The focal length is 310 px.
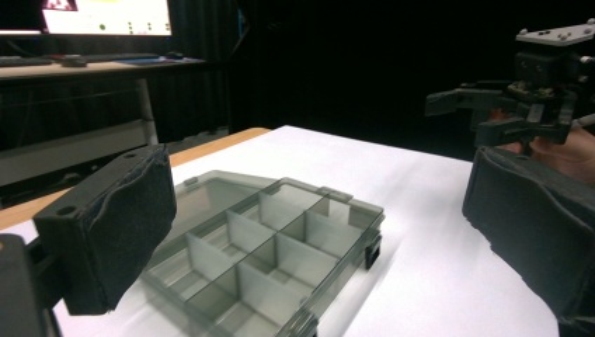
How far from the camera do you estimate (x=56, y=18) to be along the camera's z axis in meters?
1.302

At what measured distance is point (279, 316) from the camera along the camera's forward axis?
8.93 inches

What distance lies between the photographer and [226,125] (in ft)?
9.187

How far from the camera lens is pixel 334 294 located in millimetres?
253

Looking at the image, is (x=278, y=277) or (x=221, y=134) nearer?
(x=278, y=277)

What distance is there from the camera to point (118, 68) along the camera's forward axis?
3.716 feet

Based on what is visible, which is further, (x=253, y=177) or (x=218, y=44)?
(x=218, y=44)

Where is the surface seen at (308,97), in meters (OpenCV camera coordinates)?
(0.043, -0.297, 1.272)

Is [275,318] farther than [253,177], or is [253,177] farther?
[253,177]

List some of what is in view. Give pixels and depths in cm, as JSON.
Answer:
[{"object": "lit screen", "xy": [105, 16], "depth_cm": 143.6}]

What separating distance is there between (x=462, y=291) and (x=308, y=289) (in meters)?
0.137

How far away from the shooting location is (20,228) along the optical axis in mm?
345

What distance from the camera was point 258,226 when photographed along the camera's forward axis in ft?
0.940

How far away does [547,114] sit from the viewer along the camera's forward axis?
0.296 metres

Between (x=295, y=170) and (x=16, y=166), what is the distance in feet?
4.949

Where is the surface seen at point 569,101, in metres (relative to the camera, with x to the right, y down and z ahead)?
(0.263, -0.065, 0.293)

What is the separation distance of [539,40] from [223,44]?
2.538 meters

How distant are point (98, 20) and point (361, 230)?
169.2 cm
